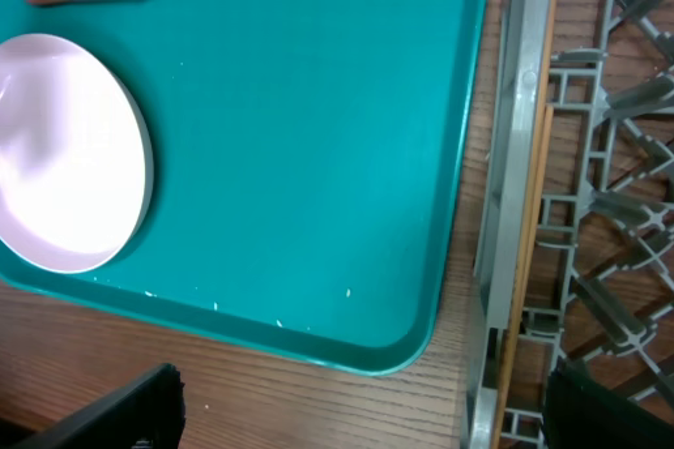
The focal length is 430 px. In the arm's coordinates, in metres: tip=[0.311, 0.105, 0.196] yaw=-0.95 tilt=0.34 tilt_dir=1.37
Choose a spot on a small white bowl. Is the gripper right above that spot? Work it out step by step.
Small white bowl: at (54, 132)
Going straight down, the gripper lands at: (431, 233)
Error right in the picture ≈ -0.310 m
Error up in the picture ≈ 0.070 m
Picture right, in the arm's axes = (cos(yaw), sin(yaw)) = (cos(-0.95), sin(-0.95)) = (0.582, -0.813)
Picture up, in the arm's axes = (-sin(yaw), cos(yaw)) = (0.813, 0.582)
Move = error right × picture right + error up × picture up = -0.310 × (0.582, -0.813) + 0.070 × (0.813, 0.582) = (-0.124, 0.293) m
Goal = tip + move = (0.311, 0.105) + (-0.124, 0.293) = (0.187, 0.398) m
Distance to move = √((-0.124)² + 0.293²) = 0.318 m
Lined up (within 0.02 m)? 0.318 ≥ 0.02, so no
